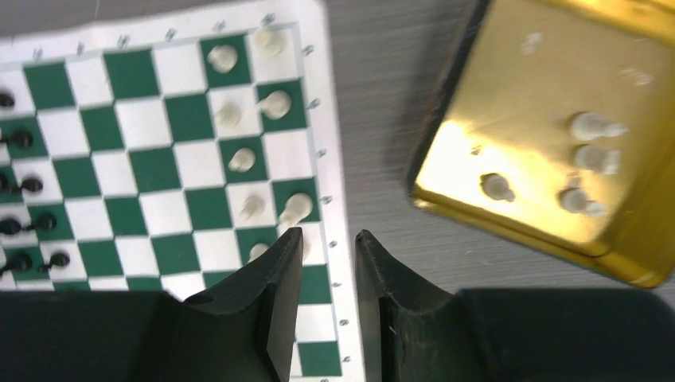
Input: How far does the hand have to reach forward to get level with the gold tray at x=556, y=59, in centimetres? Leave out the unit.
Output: 13.7
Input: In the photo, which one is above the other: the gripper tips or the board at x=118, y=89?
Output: the board at x=118, y=89
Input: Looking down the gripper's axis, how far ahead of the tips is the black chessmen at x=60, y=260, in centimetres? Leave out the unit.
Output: 6.8
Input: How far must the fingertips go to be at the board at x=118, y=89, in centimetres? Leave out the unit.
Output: 22.4
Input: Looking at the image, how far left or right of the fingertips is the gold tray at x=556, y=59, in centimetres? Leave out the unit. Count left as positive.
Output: -15.5
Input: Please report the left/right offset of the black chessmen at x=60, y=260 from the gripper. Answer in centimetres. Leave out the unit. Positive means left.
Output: +24.0
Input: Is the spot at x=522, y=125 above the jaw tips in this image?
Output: yes
